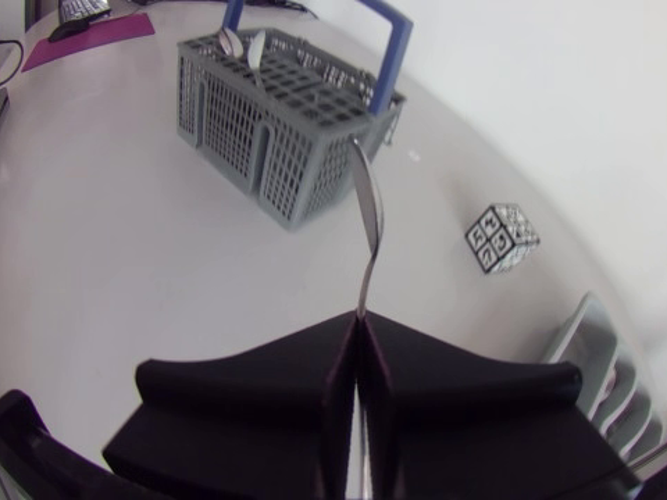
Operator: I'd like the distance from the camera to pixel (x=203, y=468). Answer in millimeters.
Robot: 34
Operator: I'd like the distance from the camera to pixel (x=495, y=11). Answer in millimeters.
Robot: 464
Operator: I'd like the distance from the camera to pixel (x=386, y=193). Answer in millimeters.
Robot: 389
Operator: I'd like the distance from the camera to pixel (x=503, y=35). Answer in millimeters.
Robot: 479
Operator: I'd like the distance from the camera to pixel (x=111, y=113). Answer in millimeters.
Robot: 333
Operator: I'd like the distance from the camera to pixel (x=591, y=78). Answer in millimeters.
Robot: 378
